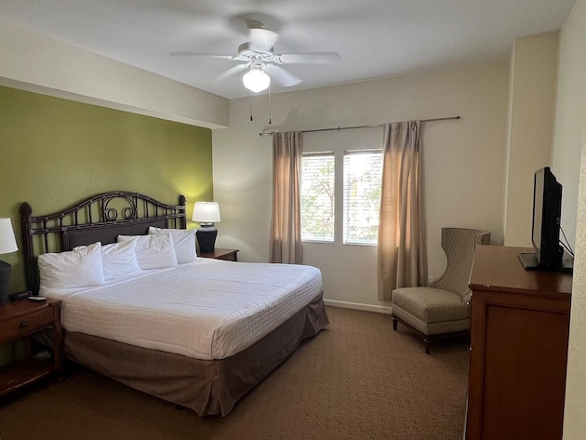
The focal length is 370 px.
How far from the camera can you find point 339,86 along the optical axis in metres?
4.48

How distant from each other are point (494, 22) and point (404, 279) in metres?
2.63

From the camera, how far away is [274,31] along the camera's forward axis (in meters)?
2.84

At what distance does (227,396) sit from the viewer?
7.96 feet

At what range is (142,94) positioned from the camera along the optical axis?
12.7ft

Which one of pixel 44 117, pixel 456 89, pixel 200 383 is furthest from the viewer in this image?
pixel 456 89

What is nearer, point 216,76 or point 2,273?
point 2,273

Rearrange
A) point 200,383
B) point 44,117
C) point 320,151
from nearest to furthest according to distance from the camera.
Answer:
point 200,383, point 44,117, point 320,151

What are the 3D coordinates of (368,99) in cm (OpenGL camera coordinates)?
(90, 143, -435)

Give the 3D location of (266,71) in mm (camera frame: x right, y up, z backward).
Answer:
(-264, 1483, -3667)

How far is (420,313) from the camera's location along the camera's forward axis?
11.2ft

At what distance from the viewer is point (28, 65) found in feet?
9.41

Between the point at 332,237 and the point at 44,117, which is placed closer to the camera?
the point at 44,117

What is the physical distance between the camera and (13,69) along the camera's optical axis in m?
2.77

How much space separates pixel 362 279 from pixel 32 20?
3.99m

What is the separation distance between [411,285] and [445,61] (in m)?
2.38

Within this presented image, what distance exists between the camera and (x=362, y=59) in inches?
139

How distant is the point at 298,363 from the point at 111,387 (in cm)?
150

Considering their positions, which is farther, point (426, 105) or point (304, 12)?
point (426, 105)

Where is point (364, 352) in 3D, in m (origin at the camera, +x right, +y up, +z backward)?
(0.67, -1.24, -3.45)

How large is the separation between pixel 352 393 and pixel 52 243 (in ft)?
9.60

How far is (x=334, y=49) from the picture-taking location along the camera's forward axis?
10.8ft

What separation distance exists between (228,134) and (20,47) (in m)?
2.72
